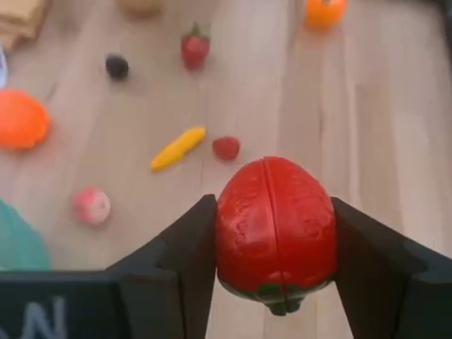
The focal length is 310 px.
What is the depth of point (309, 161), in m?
0.327
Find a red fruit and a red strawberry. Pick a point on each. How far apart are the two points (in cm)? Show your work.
Red fruit: pixel (226, 144), depth ≈ 29.9 cm
Red strawberry: pixel (196, 41), depth ≈ 32.7 cm
Difference in the image plane ≈ 11.8 cm
Depth difference = 32.7 - 29.9 = 2.8 cm
Total distance = √(difference in the image plane² + depth difference²) = √(11.8² + 2.8²) = 12.1 cm
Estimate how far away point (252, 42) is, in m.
0.376
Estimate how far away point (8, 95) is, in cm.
26.0
